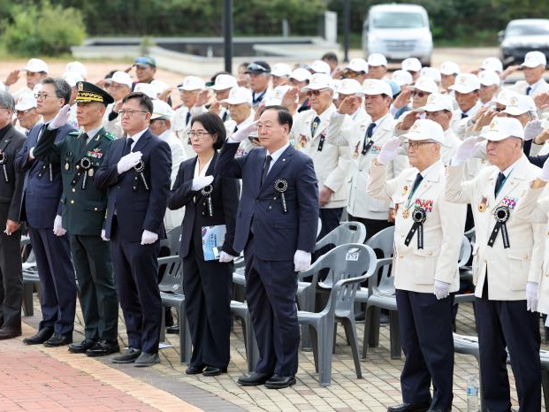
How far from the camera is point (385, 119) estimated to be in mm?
19295

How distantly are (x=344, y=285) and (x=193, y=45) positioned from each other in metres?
58.8

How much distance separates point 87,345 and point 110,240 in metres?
1.00

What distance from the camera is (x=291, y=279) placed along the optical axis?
14.9 metres

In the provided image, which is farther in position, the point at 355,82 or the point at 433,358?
the point at 355,82

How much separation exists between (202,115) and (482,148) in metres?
2.36

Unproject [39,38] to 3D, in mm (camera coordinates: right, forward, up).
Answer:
(-7934, 69299, 5652)

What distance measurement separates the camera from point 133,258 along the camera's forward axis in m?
16.2

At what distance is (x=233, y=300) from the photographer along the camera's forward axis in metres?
18.8

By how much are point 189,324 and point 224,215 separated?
3.06 ft

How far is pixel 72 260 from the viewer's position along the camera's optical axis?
18.2 m

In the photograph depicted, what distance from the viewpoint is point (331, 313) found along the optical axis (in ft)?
50.2

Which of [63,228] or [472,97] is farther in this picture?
[472,97]

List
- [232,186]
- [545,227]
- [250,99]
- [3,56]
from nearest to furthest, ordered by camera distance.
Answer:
[545,227] → [232,186] → [250,99] → [3,56]

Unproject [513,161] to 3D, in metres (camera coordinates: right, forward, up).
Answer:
(1.52, 13.06, 0.28)

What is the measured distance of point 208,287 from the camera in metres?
15.7

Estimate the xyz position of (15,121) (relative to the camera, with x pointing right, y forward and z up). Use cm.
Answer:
(-286, 2271, 93)

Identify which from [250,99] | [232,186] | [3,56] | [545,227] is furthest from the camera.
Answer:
[3,56]

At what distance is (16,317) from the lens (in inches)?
723

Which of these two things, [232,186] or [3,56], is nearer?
[232,186]

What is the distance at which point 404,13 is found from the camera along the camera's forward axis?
65135 mm

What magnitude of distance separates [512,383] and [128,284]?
333 cm

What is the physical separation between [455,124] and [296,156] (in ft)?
18.9
